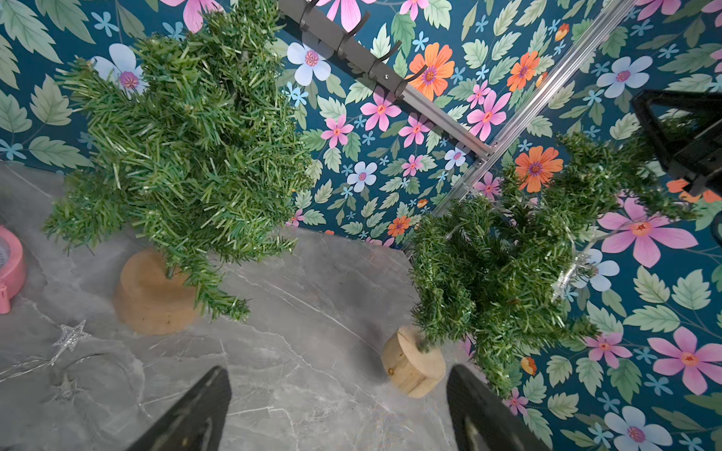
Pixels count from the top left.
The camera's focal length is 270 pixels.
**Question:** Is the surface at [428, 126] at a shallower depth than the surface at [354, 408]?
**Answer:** No.

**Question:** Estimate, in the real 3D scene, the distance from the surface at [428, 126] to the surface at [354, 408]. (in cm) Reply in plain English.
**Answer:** The vector from the surface at [428, 126] to the surface at [354, 408] has a length of 60.8 cm.

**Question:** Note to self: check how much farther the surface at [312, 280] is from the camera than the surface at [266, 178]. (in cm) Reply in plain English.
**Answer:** From the camera, the surface at [312, 280] is more distant than the surface at [266, 178] by 34.7 cm.

